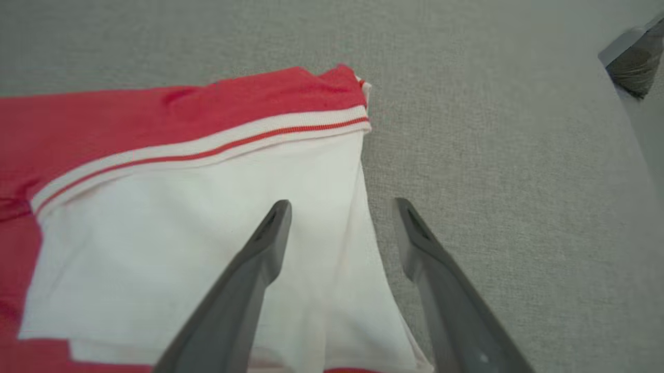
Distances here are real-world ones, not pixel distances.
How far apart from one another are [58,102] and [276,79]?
0.120 meters

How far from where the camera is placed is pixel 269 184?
0.434ft

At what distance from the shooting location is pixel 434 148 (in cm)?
16.6

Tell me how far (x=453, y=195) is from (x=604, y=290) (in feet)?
0.378

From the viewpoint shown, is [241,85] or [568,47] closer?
[241,85]

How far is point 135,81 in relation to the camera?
15.1cm

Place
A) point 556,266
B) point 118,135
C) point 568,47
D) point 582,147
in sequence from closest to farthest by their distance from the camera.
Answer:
point 118,135, point 556,266, point 582,147, point 568,47

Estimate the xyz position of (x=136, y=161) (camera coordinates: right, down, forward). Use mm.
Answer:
(-96, -12, 125)

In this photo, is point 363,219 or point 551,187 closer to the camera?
point 363,219

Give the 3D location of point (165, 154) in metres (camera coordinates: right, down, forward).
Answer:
(-0.084, -0.016, 0.128)

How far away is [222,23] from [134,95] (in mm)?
82

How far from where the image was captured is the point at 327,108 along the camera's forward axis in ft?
0.469

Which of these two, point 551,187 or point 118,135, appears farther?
point 551,187

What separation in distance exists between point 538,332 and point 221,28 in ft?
0.905

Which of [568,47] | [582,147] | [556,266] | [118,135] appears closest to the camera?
[118,135]

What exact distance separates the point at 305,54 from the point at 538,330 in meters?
0.223

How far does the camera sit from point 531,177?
0.172 meters

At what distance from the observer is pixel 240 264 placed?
7.3 centimetres

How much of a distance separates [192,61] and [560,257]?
0.264 meters

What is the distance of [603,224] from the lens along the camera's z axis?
16.9 cm

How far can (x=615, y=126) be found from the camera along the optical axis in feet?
0.704

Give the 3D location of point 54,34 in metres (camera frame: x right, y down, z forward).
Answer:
(-0.184, -0.101, 0.157)

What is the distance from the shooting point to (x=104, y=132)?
0.127 m
